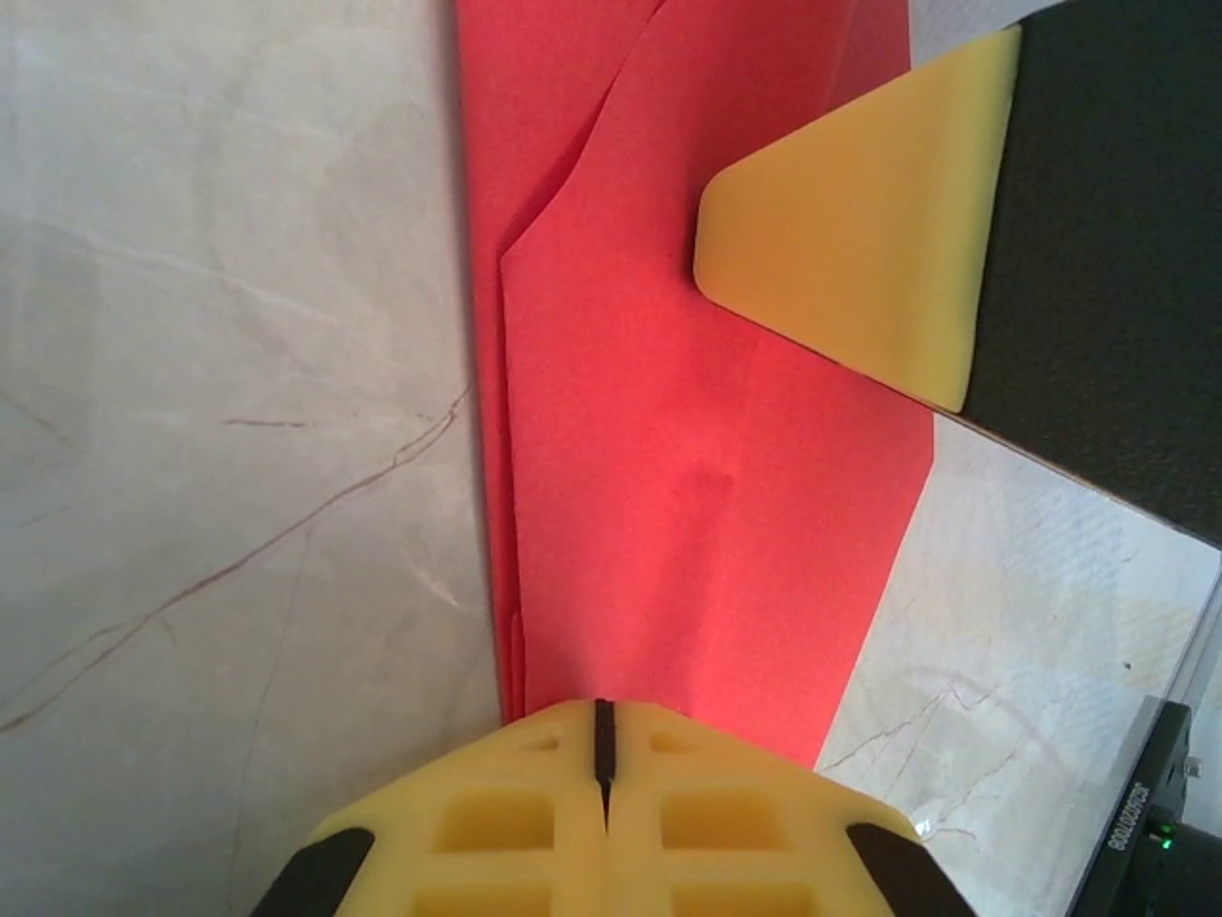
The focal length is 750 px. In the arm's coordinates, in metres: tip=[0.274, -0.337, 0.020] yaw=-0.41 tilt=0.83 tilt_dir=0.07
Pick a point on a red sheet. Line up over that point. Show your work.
Red sheet: pixel (701, 486)
Going straight down, the gripper lands at: (582, 733)
Error right in the picture ≈ 0.022 m
Error up in the picture ≈ 0.030 m
Picture right, in the arm's axes = (cos(yaw), sin(yaw)) = (cos(-0.41), sin(-0.41)) = (0.917, -0.399)
Picture up, in the arm's axes = (-sin(yaw), cos(yaw)) = (0.399, 0.917)
Move = error right × picture right + error up × picture up = 0.022 × (0.917, -0.399) + 0.030 × (0.399, 0.917) = (0.032, 0.019) m
Goal = tip + move = (0.274, -0.337) + (0.032, 0.019) = (0.306, -0.318) m
Length of the move = √(0.032² + 0.019²) = 0.037 m
Lined up to begin with (within 0.02 m)? 0.037 ≥ 0.02, so no
